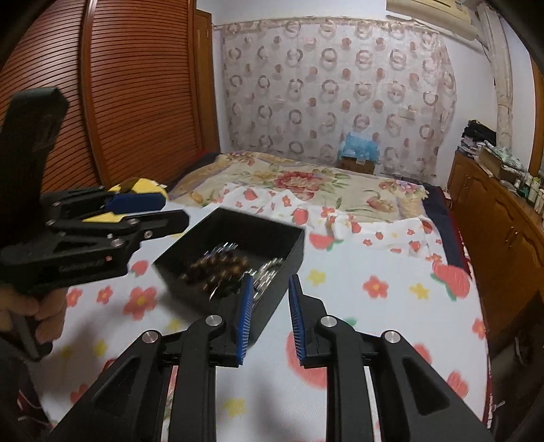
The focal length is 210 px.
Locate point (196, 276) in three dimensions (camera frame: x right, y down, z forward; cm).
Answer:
(-9.1, 5.7, 24.0)

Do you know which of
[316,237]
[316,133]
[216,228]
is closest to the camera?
[216,228]

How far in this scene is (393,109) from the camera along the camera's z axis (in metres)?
1.397

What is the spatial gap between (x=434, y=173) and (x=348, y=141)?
2.975ft

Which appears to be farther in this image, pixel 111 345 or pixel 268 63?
pixel 268 63

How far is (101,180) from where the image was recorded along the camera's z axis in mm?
672

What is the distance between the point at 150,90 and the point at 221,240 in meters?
1.003

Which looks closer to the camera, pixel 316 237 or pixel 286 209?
pixel 316 237

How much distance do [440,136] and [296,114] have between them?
1.390 metres

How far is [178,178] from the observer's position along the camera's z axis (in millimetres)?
1077

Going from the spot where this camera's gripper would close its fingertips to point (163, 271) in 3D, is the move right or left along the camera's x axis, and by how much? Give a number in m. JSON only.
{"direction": "left", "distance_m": 0.111}

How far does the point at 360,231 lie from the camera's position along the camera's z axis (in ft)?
2.329

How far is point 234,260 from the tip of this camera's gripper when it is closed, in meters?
0.112

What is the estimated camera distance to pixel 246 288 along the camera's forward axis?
106mm

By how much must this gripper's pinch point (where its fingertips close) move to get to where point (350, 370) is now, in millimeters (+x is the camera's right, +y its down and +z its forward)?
(23, 7, -79)

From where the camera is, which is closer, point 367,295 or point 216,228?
point 367,295

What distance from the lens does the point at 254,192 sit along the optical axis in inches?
38.00

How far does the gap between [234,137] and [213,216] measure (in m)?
2.159

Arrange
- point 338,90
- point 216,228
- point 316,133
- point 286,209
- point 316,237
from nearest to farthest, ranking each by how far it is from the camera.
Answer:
1. point 216,228
2. point 316,237
3. point 286,209
4. point 338,90
5. point 316,133

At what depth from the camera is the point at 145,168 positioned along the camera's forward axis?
894 mm

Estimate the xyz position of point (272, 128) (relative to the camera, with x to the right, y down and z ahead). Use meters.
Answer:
(0.016, -1.019, 1.951)

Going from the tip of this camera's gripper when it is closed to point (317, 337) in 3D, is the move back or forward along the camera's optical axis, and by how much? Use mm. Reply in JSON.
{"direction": "back", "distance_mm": 58}

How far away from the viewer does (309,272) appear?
0.257 meters

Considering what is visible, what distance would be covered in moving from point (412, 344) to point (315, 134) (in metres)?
1.989

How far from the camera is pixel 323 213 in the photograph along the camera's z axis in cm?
80.6

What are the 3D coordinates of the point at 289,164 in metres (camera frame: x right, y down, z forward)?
(0.124, -0.425, 1.322)

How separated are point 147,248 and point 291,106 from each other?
75.48 inches
